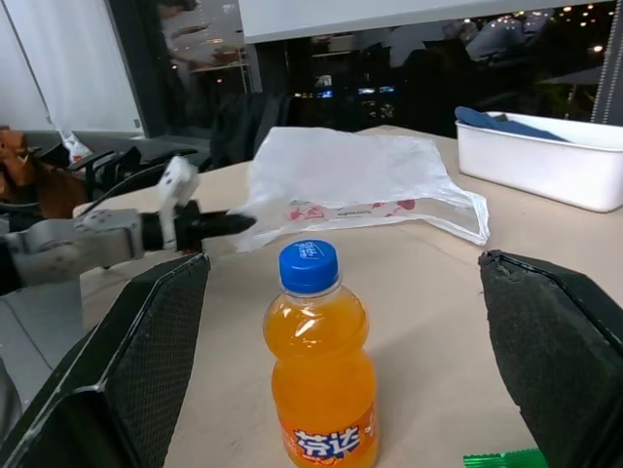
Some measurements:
So how far away from us is the spot at pixel (146, 367) in this picture? -> Approximately 0.065 metres.
which of the orange bottle near (317, 361) and the spot at pixel (555, 373) does the camera see from farther away -> The orange bottle near (317, 361) is further.
Could you check which is nearer to the camera, the spot at pixel (601, 319) or the spot at pixel (86, 222)? -> The spot at pixel (601, 319) is nearer the lens.
